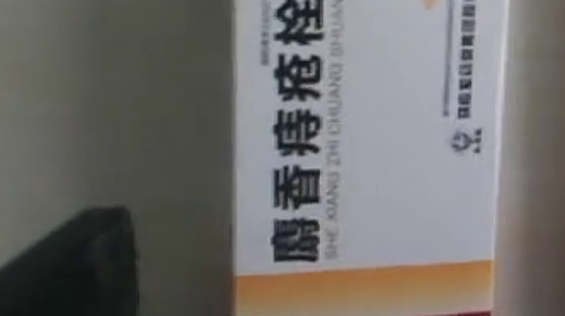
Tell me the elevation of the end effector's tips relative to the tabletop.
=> 9.2 centimetres
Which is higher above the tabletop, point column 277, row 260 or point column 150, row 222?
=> Point column 277, row 260
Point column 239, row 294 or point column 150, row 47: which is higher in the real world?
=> Point column 239, row 294
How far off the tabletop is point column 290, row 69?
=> 3.0 centimetres
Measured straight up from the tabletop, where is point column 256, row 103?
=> 3.0 centimetres
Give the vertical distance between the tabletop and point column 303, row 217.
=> 3.1 centimetres
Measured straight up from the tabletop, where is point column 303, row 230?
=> 3.1 centimetres
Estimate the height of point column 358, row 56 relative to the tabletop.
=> 3.1 centimetres
